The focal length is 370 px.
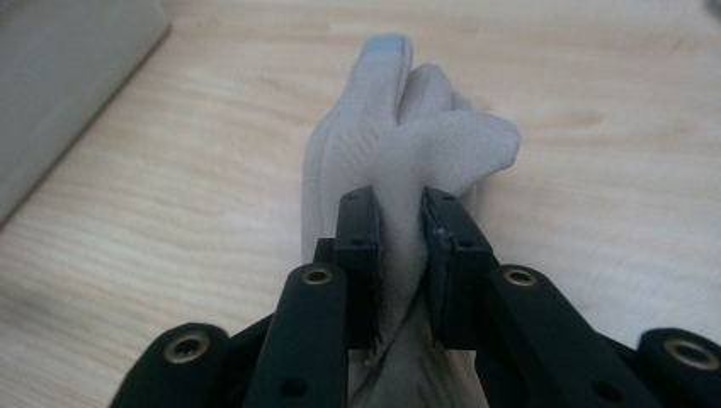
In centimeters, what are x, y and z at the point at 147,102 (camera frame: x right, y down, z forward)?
(-13.7, -6.6, 23.7)

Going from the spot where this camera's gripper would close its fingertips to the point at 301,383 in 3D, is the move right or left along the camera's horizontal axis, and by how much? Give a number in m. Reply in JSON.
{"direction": "left", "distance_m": 0.017}

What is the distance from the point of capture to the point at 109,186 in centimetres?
20.1

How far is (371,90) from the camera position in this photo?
149mm

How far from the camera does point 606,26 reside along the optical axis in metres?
0.21

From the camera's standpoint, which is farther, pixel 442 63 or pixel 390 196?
pixel 442 63

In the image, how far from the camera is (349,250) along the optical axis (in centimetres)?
7.5

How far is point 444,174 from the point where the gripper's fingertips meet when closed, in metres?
0.03

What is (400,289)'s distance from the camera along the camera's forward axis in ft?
0.30

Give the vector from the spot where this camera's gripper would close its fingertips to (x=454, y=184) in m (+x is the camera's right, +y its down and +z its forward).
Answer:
(0.022, -0.015, 0.007)

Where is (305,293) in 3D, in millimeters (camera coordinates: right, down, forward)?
(-10, 16, 66)

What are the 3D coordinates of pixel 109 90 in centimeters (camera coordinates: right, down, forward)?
(-16.4, -7.5, 24.1)

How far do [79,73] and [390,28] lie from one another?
0.632 ft

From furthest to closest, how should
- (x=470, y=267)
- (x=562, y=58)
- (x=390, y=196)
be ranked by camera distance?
(x=562, y=58) > (x=390, y=196) > (x=470, y=267)

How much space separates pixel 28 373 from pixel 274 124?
0.15m

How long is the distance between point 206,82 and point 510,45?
0.619ft

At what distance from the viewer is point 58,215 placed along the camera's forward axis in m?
0.20

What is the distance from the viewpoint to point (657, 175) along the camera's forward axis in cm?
15.2

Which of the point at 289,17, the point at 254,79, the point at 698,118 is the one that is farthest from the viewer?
the point at 289,17

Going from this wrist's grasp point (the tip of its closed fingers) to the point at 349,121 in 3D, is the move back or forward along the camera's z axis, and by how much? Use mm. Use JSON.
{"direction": "forward", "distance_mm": 26}

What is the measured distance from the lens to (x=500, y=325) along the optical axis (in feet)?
0.21

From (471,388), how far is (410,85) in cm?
12.2

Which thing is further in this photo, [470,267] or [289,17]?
[289,17]

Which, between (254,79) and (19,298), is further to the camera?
(254,79)

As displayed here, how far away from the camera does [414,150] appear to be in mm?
120

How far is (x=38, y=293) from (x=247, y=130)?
0.412 ft

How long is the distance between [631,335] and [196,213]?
7.27 inches
